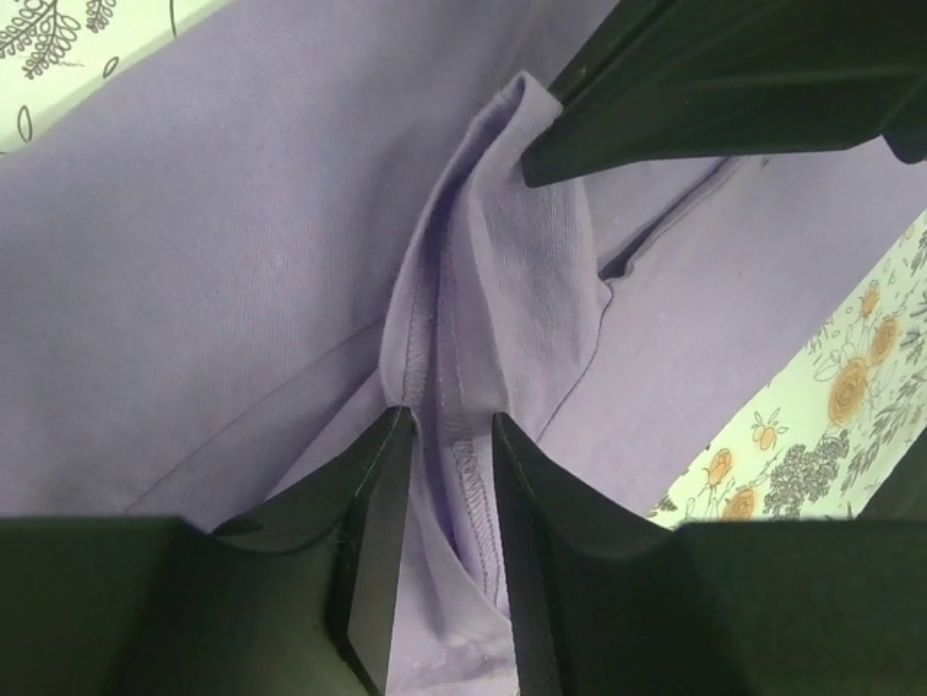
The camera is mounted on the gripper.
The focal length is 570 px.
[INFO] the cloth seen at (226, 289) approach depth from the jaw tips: 2 cm
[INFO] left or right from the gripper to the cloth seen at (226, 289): Left
